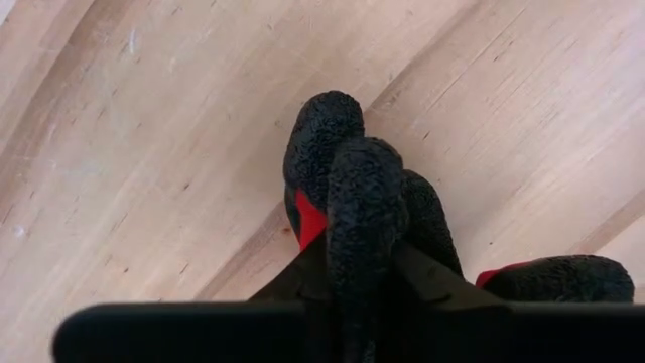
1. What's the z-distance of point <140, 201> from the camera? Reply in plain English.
The camera sees point <140, 201> at a depth of 11.2 cm.
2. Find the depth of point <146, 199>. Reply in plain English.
Along the camera's viewing axis, point <146, 199> is 11.2 cm out.
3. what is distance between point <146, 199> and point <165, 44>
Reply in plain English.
Straight-line distance, point <146, 199> to point <165, 44>: 5.1 cm.
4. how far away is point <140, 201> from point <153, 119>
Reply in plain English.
The Euclidean distance from point <153, 119> to point <140, 201> measures 2.9 cm.
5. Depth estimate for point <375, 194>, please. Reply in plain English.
The scene depth at point <375, 194> is 6.6 cm.
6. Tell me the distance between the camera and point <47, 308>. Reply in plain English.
In this image, the depth of point <47, 308> is roughly 12.0 cm.
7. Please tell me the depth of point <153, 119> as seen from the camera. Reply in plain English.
Point <153, 119> sits 10.3 cm from the camera.
